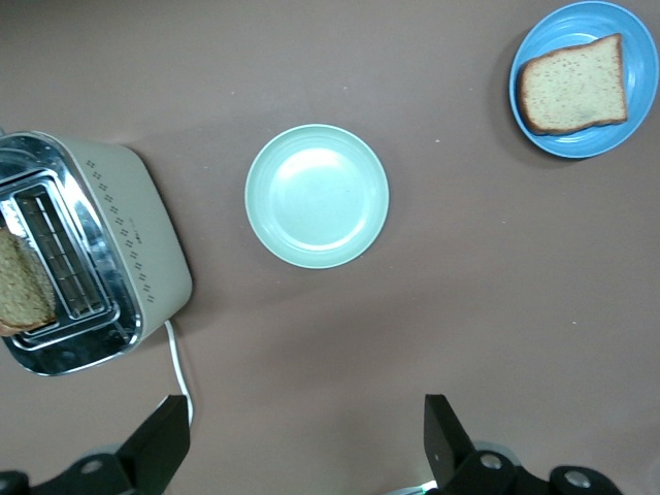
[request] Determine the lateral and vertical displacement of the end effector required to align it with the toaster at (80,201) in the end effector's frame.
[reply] 24.3 centimeters to the left / 9.2 centimeters up
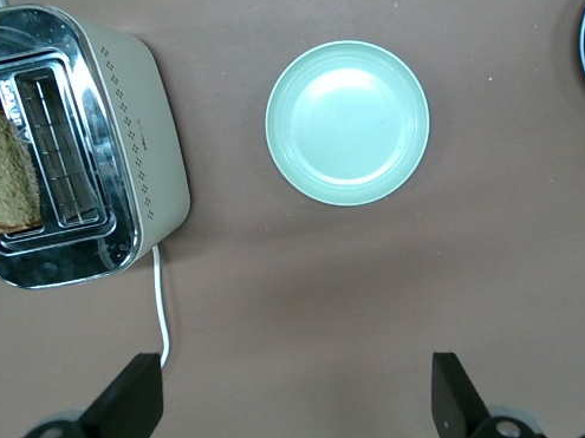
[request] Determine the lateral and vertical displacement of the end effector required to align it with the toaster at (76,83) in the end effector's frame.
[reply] 20.7 centimeters to the left / 13.3 centimeters up
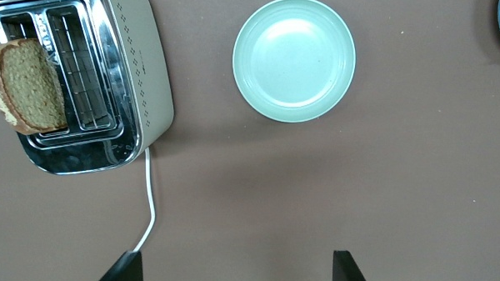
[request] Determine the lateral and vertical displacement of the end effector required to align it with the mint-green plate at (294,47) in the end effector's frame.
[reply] 6.8 centimeters to the right / 17.3 centimeters up
